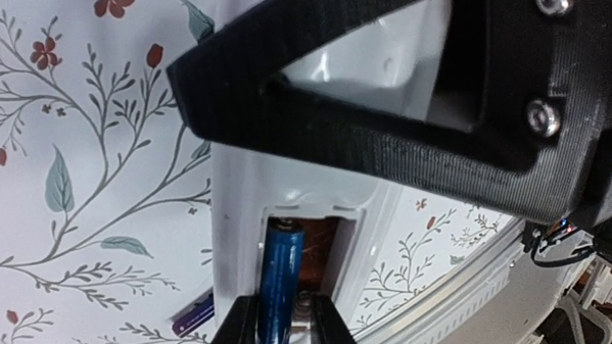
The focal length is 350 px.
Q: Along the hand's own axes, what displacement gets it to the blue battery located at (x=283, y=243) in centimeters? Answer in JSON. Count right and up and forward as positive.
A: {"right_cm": 0.0, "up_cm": 2.5, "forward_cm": 0.3}
